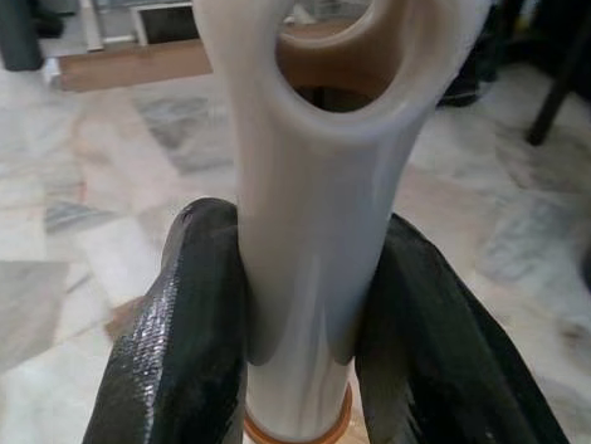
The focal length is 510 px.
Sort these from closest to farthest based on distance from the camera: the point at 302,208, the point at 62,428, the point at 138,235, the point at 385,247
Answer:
the point at 302,208 → the point at 385,247 → the point at 62,428 → the point at 138,235

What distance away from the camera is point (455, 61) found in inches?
2.70

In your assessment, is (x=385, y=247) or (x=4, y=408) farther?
(x=4, y=408)

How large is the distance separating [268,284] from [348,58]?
0.107 feet

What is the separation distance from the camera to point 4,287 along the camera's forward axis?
3.171 ft

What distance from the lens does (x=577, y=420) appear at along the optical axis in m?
0.888

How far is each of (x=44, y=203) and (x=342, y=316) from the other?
3.964ft

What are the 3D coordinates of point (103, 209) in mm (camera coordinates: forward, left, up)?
(1137, 440, 29)

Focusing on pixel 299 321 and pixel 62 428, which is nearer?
pixel 299 321

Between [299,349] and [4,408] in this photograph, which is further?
[4,408]

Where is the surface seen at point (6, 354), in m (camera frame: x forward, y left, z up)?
(0.876, 0.511, -0.234)

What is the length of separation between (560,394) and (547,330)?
0.421 ft

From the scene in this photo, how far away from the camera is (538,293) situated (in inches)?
41.87

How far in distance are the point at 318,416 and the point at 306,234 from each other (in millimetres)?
55

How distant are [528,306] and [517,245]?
16.7 cm

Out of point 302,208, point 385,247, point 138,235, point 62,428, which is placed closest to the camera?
point 302,208

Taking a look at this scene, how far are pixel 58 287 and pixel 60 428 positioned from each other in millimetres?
280

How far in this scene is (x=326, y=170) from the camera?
0.061m

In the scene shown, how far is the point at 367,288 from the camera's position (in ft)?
0.269

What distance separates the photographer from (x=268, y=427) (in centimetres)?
9.9

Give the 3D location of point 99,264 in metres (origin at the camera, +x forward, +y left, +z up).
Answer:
(1.026, 0.402, -0.088)

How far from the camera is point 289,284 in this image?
2.75 inches

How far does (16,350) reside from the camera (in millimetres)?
882
